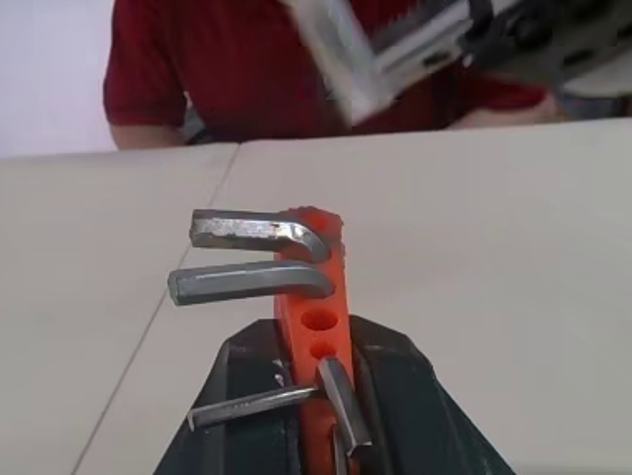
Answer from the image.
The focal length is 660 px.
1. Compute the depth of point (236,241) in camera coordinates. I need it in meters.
0.08
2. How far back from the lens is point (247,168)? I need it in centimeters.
65
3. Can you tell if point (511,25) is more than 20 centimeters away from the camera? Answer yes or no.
No.
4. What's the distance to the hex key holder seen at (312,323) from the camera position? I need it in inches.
3
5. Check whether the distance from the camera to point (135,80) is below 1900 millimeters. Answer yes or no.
Yes.
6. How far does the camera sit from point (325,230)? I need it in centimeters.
8
